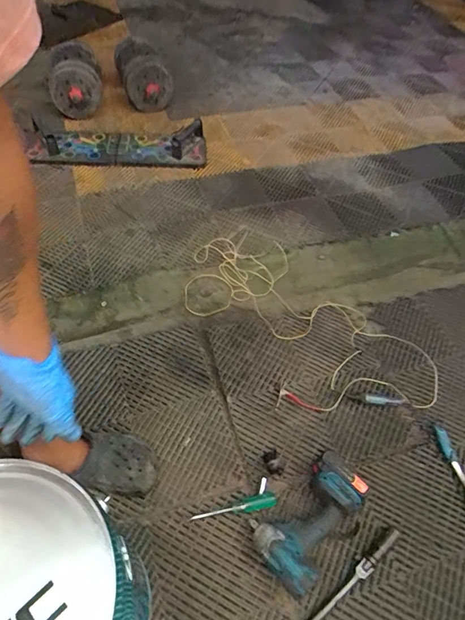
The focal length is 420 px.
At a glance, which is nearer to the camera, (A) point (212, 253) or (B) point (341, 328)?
(B) point (341, 328)

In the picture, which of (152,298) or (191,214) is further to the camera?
(191,214)

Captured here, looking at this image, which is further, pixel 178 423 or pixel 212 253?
pixel 212 253

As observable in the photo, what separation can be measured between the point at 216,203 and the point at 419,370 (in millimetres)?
801

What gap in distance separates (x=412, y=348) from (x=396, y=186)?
823 mm

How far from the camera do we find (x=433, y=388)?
3.295ft

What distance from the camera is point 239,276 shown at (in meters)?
1.202

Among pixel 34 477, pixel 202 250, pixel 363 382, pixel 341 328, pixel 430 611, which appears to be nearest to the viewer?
pixel 34 477

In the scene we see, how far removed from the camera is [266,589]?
756 mm

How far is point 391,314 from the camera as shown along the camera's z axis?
115.3 cm

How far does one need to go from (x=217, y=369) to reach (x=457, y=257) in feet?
2.757

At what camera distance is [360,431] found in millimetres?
934

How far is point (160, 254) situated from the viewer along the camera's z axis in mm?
1227

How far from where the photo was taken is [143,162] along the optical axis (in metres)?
1.511

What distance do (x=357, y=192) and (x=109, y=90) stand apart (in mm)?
1131

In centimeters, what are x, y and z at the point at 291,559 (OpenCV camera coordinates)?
(10.4, 43.8, 73.1)

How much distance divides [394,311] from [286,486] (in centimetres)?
56.8

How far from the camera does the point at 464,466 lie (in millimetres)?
904

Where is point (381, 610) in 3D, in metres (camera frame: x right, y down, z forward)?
(0.266, 0.536, 0.745)

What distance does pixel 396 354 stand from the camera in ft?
3.459

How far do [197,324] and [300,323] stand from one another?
27.4cm

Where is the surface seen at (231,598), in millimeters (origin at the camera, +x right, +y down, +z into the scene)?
(-2, 518, 749)

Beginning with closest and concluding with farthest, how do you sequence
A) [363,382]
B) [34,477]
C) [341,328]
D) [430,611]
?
[34,477] → [430,611] → [363,382] → [341,328]
